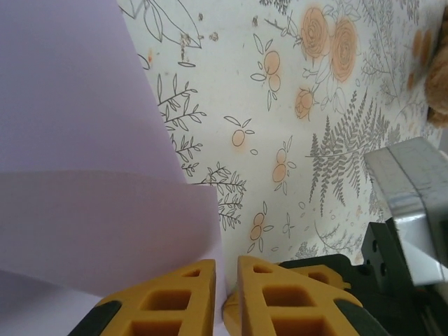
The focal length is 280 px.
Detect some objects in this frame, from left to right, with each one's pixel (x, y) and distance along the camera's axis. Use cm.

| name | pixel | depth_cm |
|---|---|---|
| purple paper sheet | [28, 306] | 8.0 |
| purple paper sheet | [75, 93] | 7.9 |
| purple paper sheet | [97, 233] | 8.7 |

